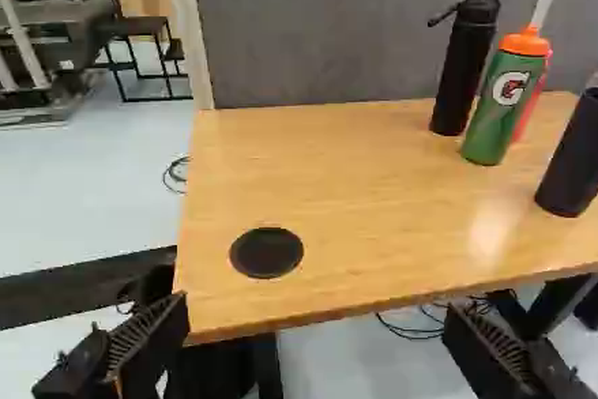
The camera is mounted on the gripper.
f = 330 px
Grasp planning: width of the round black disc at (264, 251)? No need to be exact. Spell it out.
nine centimetres
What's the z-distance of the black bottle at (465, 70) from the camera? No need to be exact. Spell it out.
sixty-two centimetres
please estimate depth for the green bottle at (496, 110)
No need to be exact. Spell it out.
fifty-five centimetres
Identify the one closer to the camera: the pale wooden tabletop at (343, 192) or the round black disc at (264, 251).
the round black disc
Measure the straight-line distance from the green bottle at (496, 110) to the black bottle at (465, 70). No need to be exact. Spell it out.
thirteen centimetres
